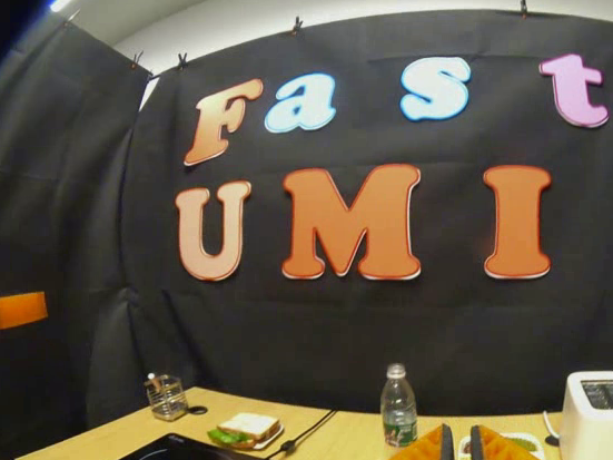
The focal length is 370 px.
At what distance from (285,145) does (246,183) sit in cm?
15.5

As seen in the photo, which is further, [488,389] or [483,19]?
[483,19]

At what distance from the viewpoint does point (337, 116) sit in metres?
0.947

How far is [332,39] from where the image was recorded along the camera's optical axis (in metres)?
0.999

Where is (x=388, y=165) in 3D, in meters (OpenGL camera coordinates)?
(0.195, 0.182, -0.858)

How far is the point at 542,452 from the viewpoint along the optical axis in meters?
0.374

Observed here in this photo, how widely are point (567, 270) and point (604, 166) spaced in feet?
1.069

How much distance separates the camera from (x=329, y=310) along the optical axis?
86.3cm

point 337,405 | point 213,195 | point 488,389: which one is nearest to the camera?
point 488,389

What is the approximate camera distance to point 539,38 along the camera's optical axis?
769 millimetres

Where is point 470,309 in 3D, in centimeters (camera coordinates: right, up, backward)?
(36.6, -20.5, -72.8)

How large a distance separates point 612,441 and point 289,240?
84.1 cm

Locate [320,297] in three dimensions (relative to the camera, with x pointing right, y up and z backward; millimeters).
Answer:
(32, -188, -876)

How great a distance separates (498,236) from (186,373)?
1.036 meters

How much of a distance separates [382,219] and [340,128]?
31.4 cm

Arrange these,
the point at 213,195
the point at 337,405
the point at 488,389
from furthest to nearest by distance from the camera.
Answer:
the point at 213,195 > the point at 337,405 > the point at 488,389

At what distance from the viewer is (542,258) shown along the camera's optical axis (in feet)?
2.208

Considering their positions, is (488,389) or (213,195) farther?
(213,195)

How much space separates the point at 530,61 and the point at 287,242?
0.876 metres

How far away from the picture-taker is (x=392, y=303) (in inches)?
31.70

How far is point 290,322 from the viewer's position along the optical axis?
2.960 ft

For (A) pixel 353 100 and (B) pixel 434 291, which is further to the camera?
(A) pixel 353 100

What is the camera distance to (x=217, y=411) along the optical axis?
0.749 metres
